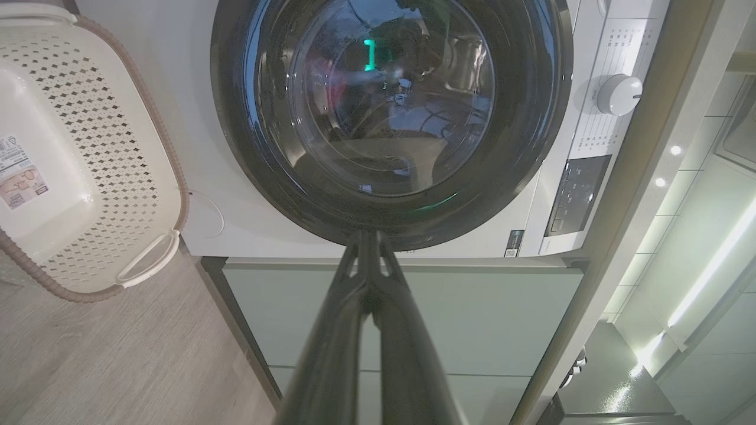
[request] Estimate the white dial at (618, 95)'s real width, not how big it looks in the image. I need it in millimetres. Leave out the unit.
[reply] 59
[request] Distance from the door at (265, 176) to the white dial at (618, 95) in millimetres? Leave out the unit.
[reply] 528
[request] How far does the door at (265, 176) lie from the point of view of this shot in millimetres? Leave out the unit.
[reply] 462
